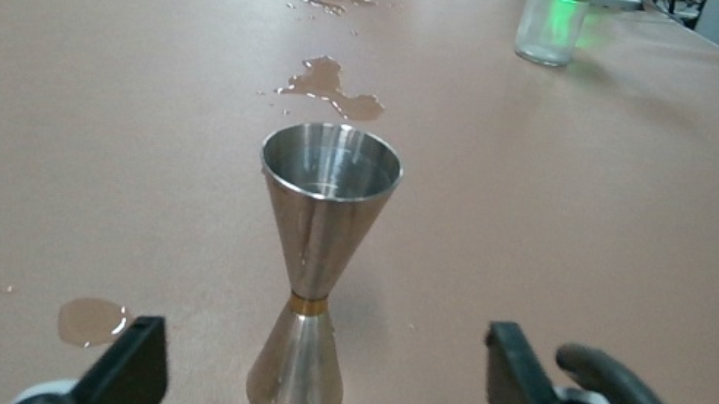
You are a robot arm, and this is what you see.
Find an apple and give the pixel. I can't tell, because I don't see any apple.
Find a steel hourglass-shaped jigger and give the pixel. column 318, row 271
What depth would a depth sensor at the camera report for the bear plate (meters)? I don't see the bear plate anywhere in the frame.
